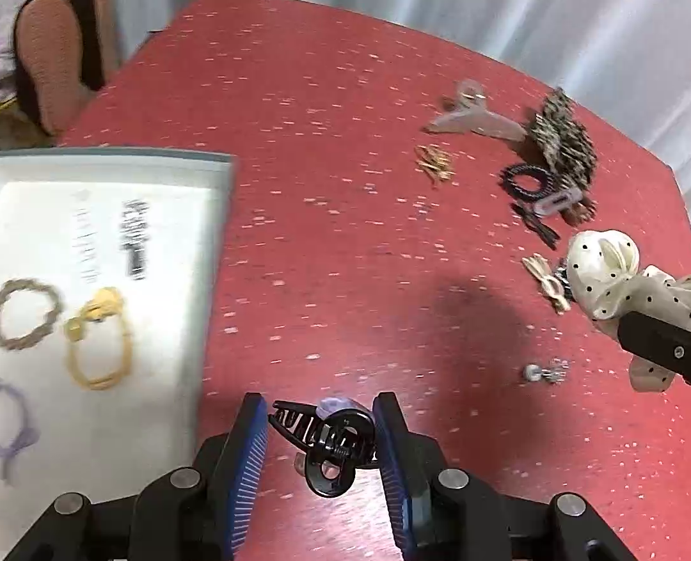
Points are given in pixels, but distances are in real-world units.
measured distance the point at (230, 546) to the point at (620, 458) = 0.33 m
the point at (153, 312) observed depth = 0.22 m
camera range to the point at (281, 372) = 0.23 m
